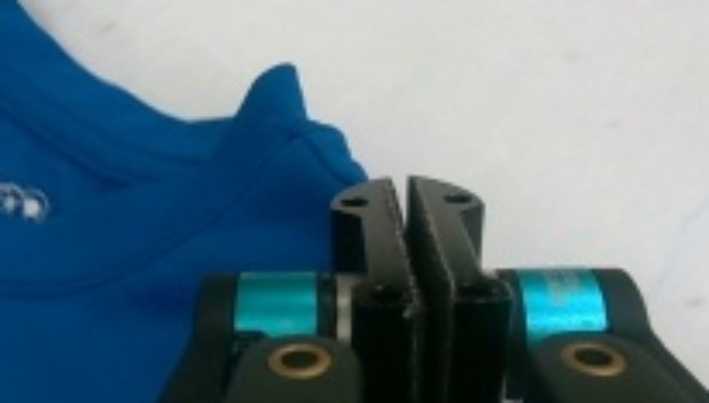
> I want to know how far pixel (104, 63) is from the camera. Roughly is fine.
8 in.
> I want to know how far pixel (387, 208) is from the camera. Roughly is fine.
4 in.
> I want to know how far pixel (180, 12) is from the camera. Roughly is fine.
8 in.
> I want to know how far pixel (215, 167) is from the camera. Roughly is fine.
7 in.
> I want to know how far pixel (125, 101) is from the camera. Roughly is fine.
7 in.
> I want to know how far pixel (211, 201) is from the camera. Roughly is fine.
6 in.
